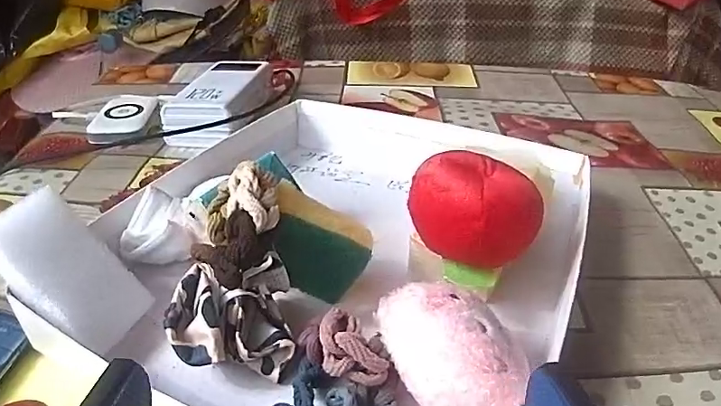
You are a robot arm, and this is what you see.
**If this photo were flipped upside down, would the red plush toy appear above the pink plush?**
no

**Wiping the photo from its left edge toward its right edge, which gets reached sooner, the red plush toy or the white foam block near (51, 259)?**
the white foam block

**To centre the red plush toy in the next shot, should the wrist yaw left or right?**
right

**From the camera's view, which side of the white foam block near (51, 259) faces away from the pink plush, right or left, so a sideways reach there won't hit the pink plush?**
left

